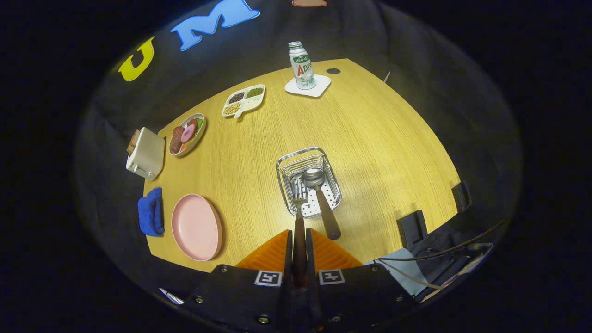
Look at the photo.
the bottle at (301, 65) depth (from camera) (cm): 33.6
distance from camera to the pink plate at (196, 226) (cm): 29.7
depth difference (pixel (286, 121) farther than the desk at (379, 138)) (cm): 7.4
farther from lens, pixel (177, 131) or pixel (314, 225): pixel (177, 131)
the desk at (379, 138) distance from pixel (286, 121) (cm): 24.3
range to pixel (236, 216) (cm): 30.0
